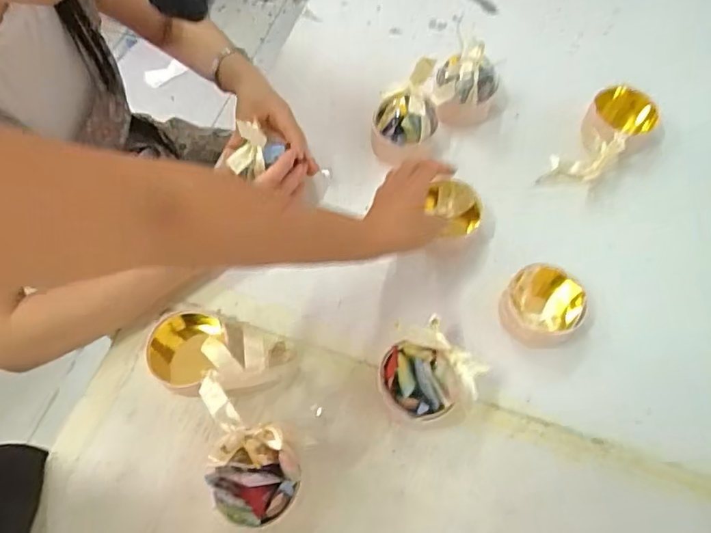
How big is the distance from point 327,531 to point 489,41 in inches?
26.42

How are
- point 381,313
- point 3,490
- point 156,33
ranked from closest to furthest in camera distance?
point 3,490, point 381,313, point 156,33

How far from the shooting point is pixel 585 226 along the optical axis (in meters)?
0.67

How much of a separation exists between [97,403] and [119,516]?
11.7 centimetres

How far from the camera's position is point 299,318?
2.003 ft

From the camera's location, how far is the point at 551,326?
23.03 inches

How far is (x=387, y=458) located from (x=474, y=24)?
25.16 inches

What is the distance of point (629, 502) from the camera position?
0.53 metres

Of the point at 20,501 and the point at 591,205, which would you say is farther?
the point at 591,205

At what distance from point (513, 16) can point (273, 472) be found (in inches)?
29.04

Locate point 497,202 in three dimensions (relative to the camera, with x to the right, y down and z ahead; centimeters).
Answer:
(17.5, -7.9, 67.0)

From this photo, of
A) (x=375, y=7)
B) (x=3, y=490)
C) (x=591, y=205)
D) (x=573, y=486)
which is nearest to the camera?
(x=3, y=490)

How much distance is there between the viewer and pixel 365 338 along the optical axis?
1.970 ft

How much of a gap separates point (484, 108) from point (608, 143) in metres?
0.17

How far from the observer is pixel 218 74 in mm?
749

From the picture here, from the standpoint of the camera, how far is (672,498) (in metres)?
0.53

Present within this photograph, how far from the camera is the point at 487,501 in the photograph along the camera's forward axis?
0.53 metres

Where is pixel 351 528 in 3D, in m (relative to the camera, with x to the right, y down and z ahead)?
(-0.004, 0.251, 0.521)

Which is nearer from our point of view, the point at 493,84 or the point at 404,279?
the point at 404,279

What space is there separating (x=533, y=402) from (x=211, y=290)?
37.9 centimetres

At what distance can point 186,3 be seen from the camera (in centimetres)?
43.8

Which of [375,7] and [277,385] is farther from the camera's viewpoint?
[375,7]

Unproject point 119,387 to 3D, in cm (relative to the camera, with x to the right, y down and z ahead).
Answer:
(-25.0, 12.8, 57.8)
